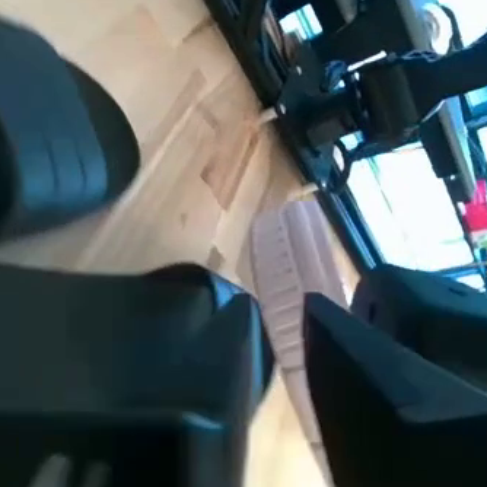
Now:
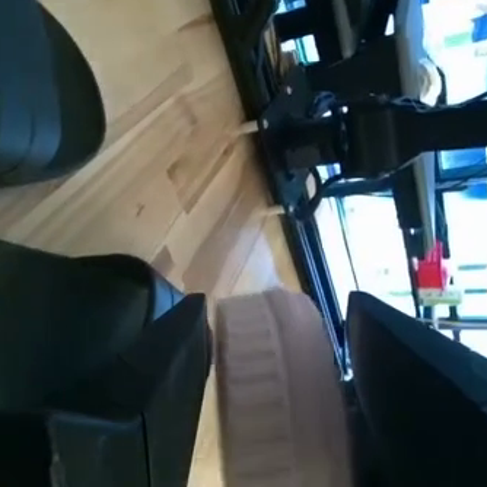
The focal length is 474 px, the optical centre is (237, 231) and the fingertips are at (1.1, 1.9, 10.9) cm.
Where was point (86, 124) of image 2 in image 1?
[125, 153]
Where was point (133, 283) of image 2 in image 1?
[193, 286]
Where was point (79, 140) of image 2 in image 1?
[122, 169]
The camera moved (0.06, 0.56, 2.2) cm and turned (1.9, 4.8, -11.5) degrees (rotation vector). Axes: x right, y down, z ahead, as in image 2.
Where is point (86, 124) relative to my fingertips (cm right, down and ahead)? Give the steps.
Match in image 1: (125, 153)
Lens distortion: small
Without the rotation = (125, 153) rotated by (-1.9, -4.8, 11.5) degrees = (100, 142)
Disparity in y = 142 - 124 = 18 px
Pixels from centre = 142 - 231 = -89 px
Depth = (focal length * move down - pixels from centre * move ahead) / disparity = (474 * 0.56 - (-89) * 2.2) / 18 = (265.44 - (-195.8)) / 18 = 461.24 / 18 = 25.6 cm
Right of the camera = (x - centre x) * depth / focal length = (86 - 237) * 25.6 / 474 = -8.2 cm
Down from the camera = (y - centre y) * depth / focal length = (124 - 231) * 25.6 / 474 = -5.8 cm
From the fingertips = (right, down, depth) - fingertips = (-8.2, -5.8, 25.6) - (1.1, 1.9, 10.9) = (-9.3, -7.7, 14.7) cm
Is that point where the fingertips would close? no
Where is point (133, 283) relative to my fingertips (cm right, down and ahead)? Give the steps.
Match in image 1: (193, 286)
Lens distortion: small
Without the rotation = (193, 286) rotated by (-1.9, -4.8, 11.5) degrees = (141, 289)
Disparity in x = 141 - 133 = 8 px, too small to triangulate
Depth by eye ~ 23.5 cm
Right of the camera = (x - centre x) * depth / focal length = (133 - 237) * 23.5 / 474 = -5.2 cm
Down from the camera = (y - centre y) * depth / focal length = (283 - 231) * 23.5 / 474 = 2.6 cm
From the fingertips = (right, down, depth) - fingertips = (-5.2, 2.6, 23.5) - (1.1, 1.9, 10.9) = (-6.3, 0.7, 12.6) cm
Is that point where the fingertips would close? no
